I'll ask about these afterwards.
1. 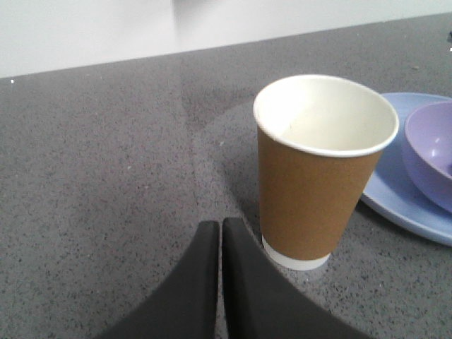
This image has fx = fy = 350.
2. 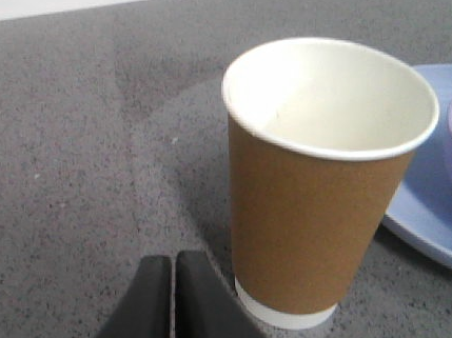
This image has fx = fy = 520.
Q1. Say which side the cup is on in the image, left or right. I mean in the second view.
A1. right

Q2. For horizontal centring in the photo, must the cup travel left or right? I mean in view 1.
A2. left

